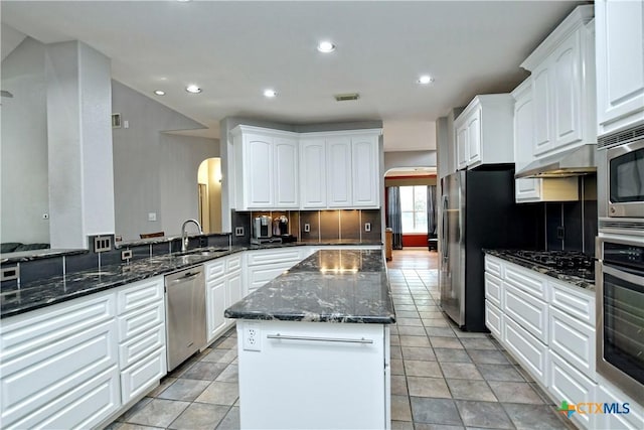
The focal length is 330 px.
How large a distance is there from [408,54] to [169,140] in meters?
4.31

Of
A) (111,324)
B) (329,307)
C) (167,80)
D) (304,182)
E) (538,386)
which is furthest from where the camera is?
(304,182)

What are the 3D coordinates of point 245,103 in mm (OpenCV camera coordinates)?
(-939, -1363, 4016)

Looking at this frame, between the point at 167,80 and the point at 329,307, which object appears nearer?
the point at 329,307

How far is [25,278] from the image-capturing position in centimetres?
202

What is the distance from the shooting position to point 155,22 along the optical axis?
2.27m

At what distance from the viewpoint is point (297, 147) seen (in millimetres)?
4867

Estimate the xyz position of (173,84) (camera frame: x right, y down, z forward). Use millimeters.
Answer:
(-1524, -1344, 3381)

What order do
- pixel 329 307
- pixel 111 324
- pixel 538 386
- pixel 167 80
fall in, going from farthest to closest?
pixel 167 80, pixel 538 386, pixel 111 324, pixel 329 307

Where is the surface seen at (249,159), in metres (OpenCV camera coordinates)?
(-0.97, -0.74, 4.38)

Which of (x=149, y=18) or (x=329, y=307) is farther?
(x=149, y=18)

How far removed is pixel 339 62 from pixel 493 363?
9.57ft

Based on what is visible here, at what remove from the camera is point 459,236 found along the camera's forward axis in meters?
3.48

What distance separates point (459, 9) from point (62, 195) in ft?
10.2

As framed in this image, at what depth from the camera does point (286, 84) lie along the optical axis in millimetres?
3445

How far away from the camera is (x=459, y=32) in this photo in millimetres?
2457

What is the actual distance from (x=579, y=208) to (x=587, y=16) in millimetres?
1453

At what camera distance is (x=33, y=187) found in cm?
330

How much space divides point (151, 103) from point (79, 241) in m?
3.44

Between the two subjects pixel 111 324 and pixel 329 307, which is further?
pixel 111 324

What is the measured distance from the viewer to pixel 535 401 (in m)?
2.19

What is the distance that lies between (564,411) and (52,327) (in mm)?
2879

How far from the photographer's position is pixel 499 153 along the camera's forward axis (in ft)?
10.8
